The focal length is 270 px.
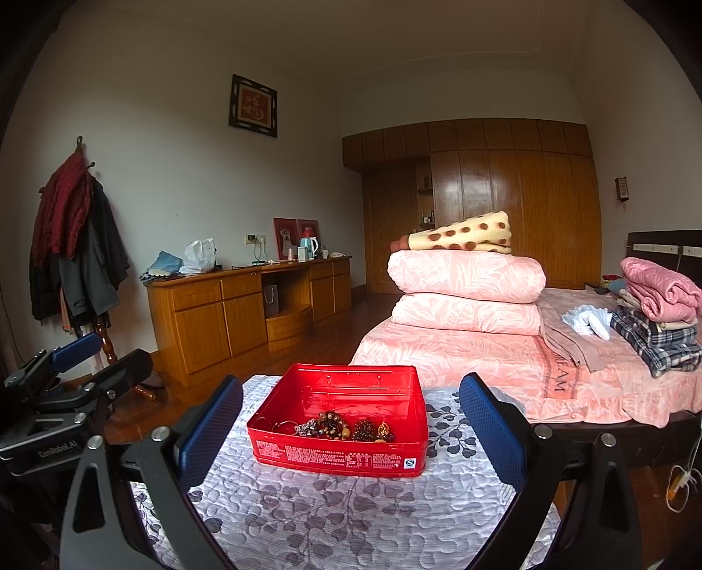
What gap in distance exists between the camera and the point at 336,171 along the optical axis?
366.9 centimetres

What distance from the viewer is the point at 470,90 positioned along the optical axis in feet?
8.632

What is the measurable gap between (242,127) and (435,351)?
2660 mm

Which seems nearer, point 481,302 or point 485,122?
point 481,302

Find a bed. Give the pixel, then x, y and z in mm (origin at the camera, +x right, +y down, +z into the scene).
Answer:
(549, 364), at (640, 212, 682)

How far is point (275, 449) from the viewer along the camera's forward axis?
320 mm

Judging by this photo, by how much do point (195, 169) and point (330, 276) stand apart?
68.50 inches

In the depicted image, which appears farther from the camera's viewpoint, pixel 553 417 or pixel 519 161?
pixel 519 161

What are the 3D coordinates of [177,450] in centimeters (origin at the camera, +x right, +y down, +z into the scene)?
(-5.5, 4.7, 6.2)

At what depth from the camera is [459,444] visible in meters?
0.354

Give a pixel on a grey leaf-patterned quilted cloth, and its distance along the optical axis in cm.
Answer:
(334, 518), 24.0 cm

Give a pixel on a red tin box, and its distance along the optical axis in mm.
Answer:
(338,456), 307 mm

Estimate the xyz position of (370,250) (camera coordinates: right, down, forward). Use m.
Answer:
(0.323, -0.804, 4.435)

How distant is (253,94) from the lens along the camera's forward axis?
2.143m

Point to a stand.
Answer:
(107, 343)

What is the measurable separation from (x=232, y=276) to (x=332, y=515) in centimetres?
177.3

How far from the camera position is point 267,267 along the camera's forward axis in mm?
2039

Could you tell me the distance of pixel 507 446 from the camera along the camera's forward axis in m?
0.070

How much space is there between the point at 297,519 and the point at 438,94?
432.4cm

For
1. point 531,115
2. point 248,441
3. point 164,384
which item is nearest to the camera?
point 248,441

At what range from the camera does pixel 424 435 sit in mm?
327
